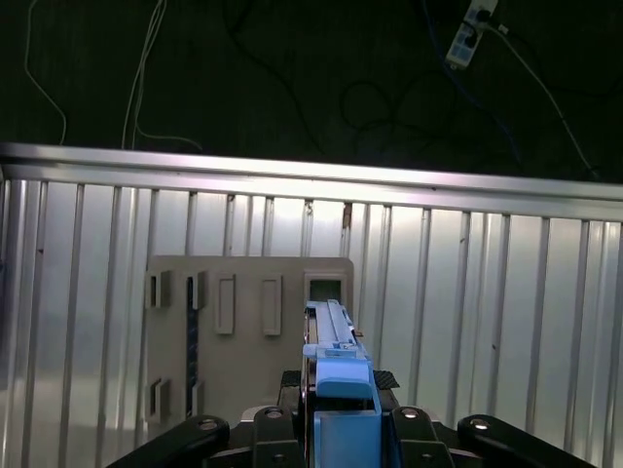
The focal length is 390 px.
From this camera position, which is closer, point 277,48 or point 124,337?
point 124,337

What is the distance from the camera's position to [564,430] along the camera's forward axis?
38.5 centimetres

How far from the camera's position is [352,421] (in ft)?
0.398

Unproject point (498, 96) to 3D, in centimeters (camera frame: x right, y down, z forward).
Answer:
(59.9, -45.5, 121.2)

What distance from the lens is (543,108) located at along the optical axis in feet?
3.968

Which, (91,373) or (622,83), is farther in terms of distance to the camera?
(622,83)

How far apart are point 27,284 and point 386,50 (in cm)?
117.8

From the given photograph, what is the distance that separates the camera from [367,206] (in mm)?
395

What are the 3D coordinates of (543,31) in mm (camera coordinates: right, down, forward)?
(742, -660, 1210)

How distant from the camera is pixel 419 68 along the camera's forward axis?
3.997ft

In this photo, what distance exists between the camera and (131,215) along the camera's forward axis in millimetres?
401

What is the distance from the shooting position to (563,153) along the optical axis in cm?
120.9

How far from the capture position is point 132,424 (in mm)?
399

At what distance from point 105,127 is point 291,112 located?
2.023 feet

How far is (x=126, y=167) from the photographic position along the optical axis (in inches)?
15.72

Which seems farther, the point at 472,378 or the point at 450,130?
the point at 450,130

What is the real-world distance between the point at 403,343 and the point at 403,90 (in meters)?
1.032

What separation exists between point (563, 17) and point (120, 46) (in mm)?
1434

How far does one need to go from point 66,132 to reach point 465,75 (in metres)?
1.313

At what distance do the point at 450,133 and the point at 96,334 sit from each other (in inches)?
44.99

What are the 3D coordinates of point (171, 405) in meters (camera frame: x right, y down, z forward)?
(-0.139, 0.166, 0.385)
